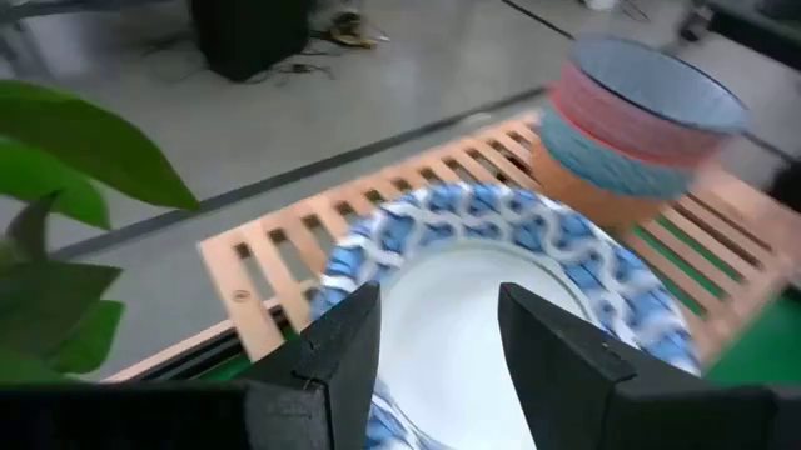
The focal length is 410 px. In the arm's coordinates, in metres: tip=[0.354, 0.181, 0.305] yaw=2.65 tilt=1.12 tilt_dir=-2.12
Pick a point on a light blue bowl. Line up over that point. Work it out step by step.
Light blue bowl: pixel (632, 176)
Going straight down, the gripper lands at: (396, 443)
Offset right in the picture: about 0.140 m
Offset up in the picture: about 0.139 m
Picture right, in the arm's axes = (cos(yaw), sin(yaw)) = (cos(2.65), sin(2.65)) = (-0.882, 0.472)
Picture up, in the arm's axes = (-sin(yaw), cos(yaw)) = (-0.472, -0.882)
Move = offset right * picture right + offset up * picture up = 0.140 * (-0.882, 0.472) + 0.139 * (-0.472, -0.882) = (-0.189, -0.057) m
New position = tip + move = (0.354, 0.181) + (-0.189, -0.057) = (0.165, 0.124) m
Distance to move = sqrt((-0.189)^2 + (-0.057)^2) = 0.197 m
Lined up already (within 0.02 m)? 0.197 >= 0.02, so no
